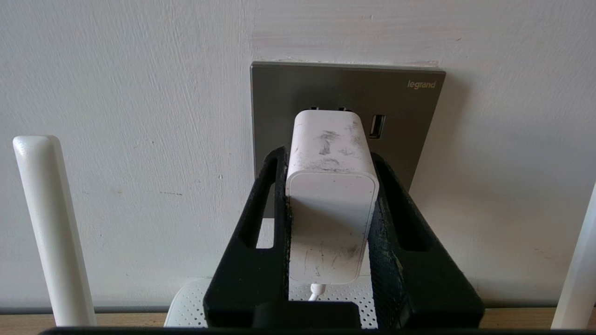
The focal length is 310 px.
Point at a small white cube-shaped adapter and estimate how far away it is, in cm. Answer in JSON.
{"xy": [332, 183], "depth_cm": 9.6}
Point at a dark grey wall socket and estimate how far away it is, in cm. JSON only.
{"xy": [389, 94], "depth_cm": 14.1}
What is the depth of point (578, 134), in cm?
16.9
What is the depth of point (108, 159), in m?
0.167
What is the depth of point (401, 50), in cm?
14.0
